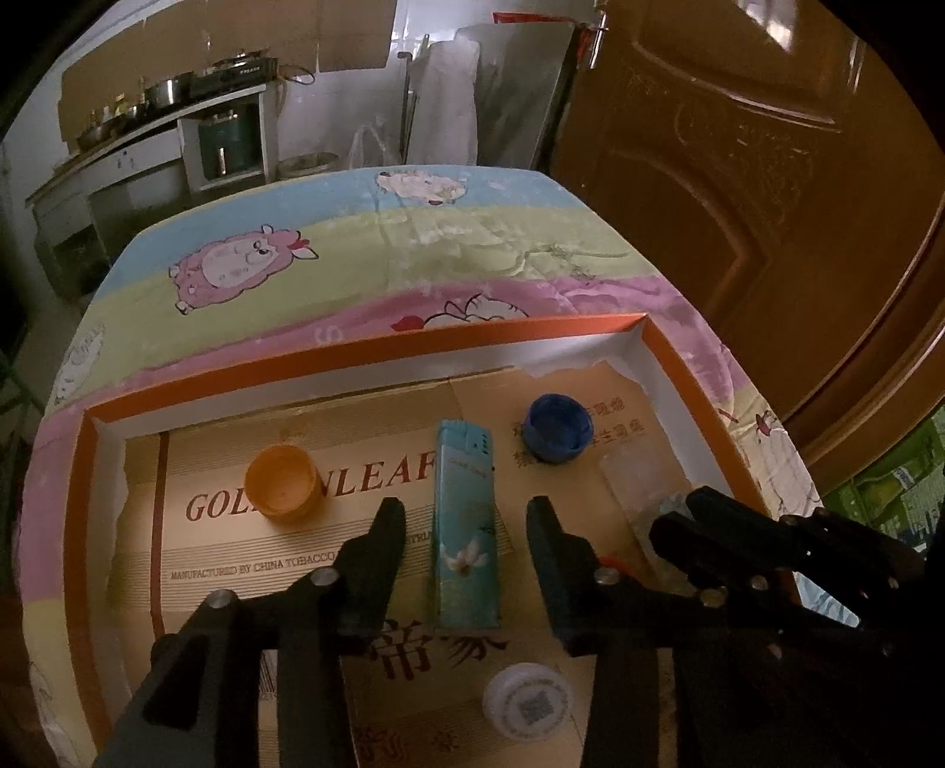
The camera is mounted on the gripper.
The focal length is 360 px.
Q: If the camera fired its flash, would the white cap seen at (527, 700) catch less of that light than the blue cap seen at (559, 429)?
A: no
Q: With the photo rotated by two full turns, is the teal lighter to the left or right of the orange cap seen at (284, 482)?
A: right
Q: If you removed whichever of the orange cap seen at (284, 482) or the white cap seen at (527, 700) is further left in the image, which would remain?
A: the white cap
